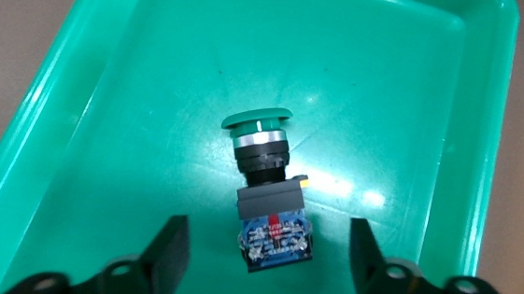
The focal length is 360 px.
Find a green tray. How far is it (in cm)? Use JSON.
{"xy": [106, 73], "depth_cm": 21.8}
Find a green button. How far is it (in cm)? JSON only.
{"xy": [265, 185], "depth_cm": 18.2}
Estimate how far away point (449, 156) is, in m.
0.216
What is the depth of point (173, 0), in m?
0.233
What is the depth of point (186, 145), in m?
0.211
